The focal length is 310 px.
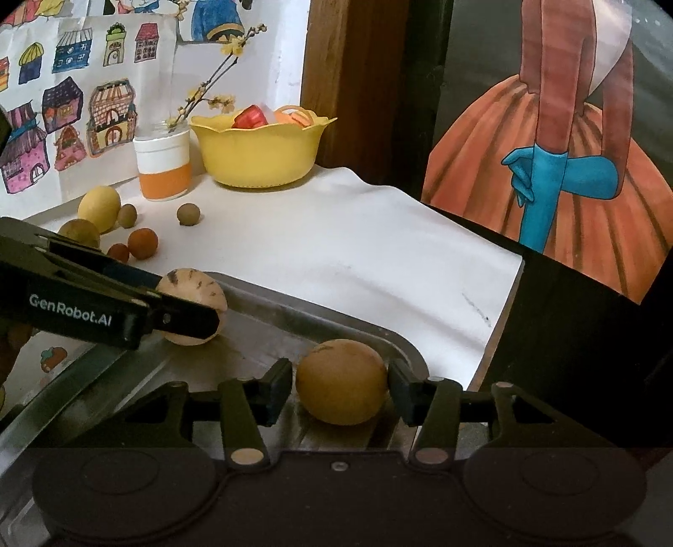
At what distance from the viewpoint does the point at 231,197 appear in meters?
0.400

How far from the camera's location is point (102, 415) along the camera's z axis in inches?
5.33

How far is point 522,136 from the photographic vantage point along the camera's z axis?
491 millimetres

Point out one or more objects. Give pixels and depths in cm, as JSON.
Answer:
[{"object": "plain yellow melon", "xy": [341, 381], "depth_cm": 12.9}]

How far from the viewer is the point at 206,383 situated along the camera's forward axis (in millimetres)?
170

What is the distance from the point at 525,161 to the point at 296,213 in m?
0.476

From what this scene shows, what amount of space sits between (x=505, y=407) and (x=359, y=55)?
578mm

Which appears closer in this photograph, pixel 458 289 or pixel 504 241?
pixel 458 289

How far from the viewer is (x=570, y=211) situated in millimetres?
498

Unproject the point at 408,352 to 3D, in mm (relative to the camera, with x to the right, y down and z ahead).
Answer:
(42, 38, 189)

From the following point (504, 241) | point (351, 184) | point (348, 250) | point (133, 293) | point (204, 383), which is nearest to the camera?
point (133, 293)

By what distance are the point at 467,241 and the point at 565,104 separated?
15.86 inches

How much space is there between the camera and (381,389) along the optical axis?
0.436 ft

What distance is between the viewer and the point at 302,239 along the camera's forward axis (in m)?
0.324

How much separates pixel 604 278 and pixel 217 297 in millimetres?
728

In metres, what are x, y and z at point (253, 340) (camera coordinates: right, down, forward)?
(-0.057, 0.033, 0.202)

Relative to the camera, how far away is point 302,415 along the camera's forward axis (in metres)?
0.158

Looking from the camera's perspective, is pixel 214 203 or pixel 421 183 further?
pixel 421 183
